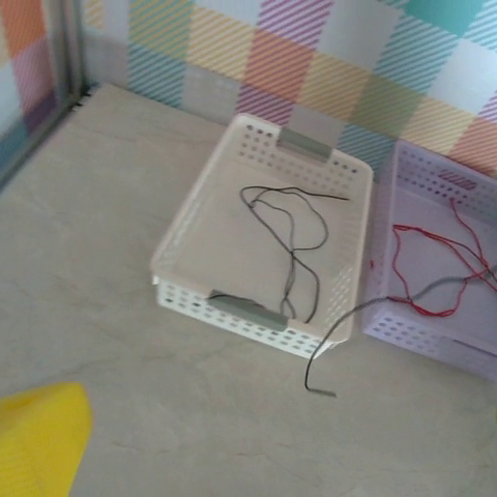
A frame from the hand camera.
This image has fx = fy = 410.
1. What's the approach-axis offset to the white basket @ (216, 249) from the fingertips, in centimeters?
39.5 centimeters
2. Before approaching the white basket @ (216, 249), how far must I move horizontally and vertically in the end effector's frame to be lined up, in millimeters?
92 millimeters to the left and 152 millimeters down
